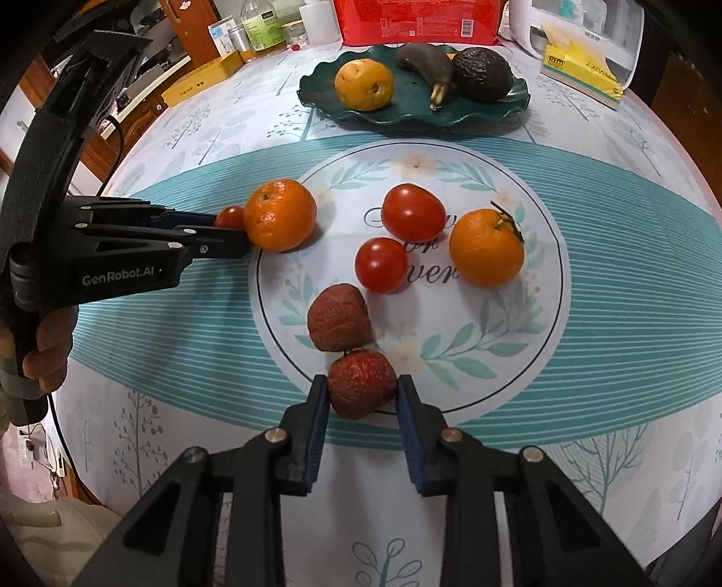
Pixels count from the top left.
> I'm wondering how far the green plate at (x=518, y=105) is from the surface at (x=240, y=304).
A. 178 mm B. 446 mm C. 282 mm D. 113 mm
C.
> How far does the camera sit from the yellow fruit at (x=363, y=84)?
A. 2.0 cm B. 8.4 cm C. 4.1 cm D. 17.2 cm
D.
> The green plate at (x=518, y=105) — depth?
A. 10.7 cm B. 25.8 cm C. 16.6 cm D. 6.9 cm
C.
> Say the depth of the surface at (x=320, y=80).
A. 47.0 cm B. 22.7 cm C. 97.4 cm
B.
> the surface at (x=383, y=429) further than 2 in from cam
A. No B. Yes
B.
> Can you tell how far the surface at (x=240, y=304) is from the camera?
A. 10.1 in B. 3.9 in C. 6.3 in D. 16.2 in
C.
